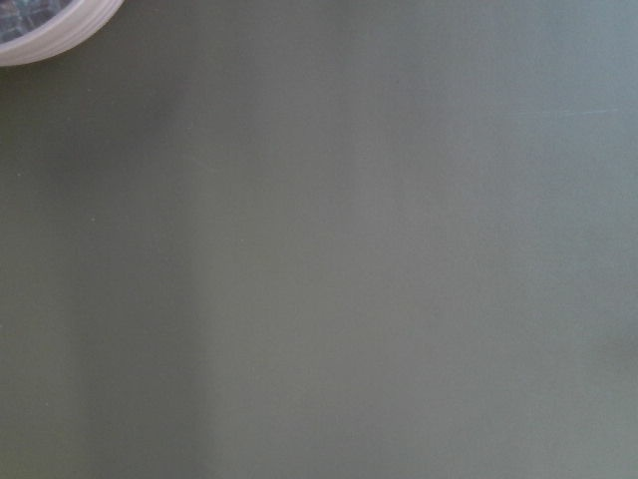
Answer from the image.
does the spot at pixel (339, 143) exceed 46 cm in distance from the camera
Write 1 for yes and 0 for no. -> 0
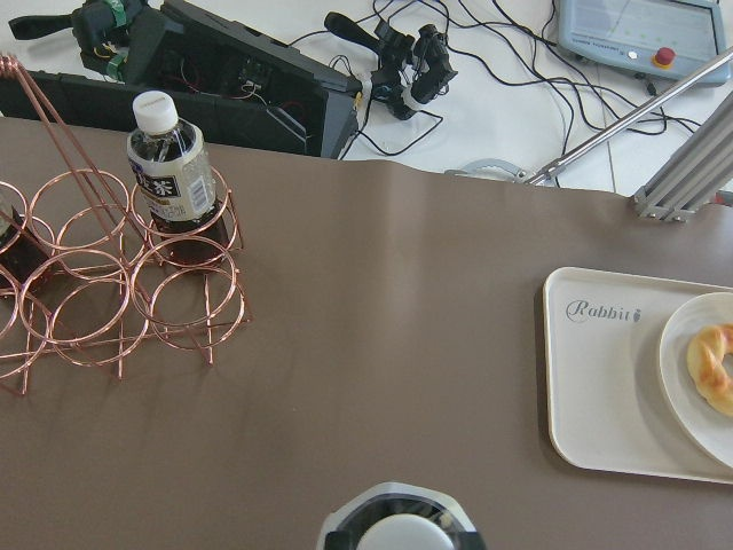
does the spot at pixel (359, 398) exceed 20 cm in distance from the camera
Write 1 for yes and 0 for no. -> 1
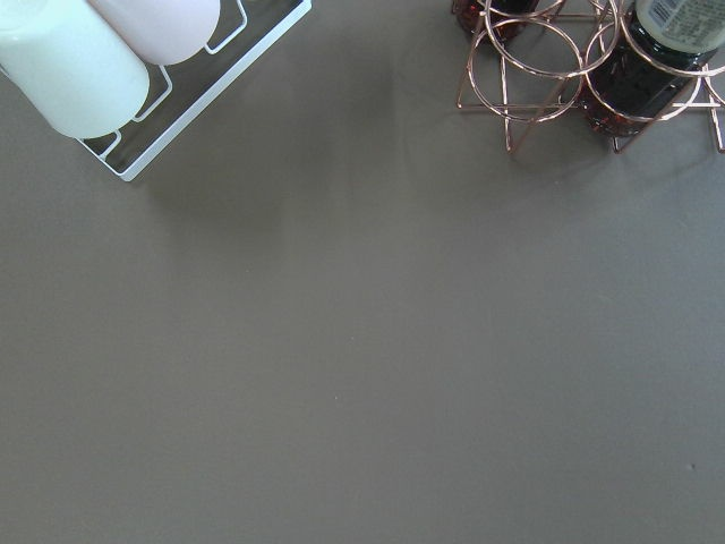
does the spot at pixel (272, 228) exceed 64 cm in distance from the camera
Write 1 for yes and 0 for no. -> 0
